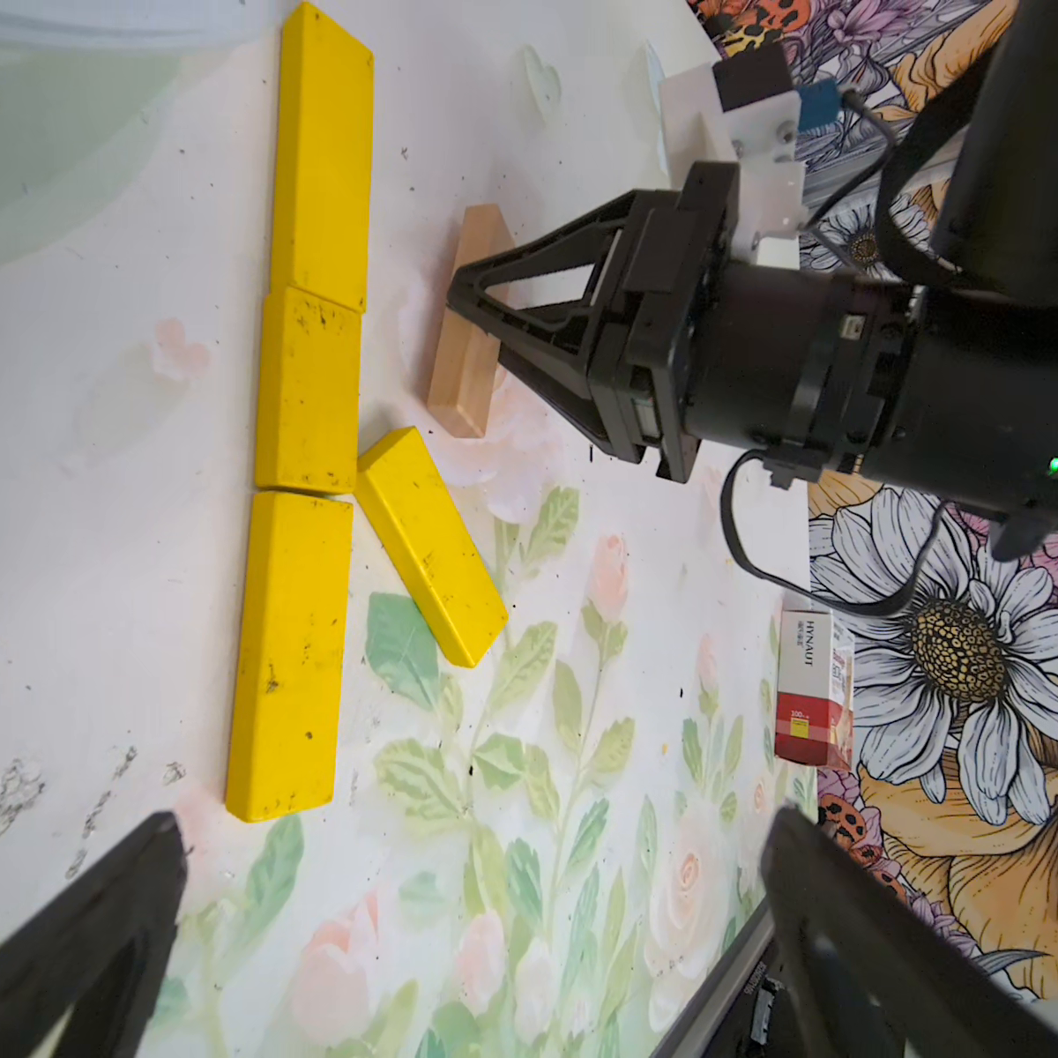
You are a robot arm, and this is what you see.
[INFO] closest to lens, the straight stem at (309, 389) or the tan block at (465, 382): the straight stem
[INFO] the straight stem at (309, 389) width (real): 3.1 cm
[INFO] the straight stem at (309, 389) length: 5.8 cm
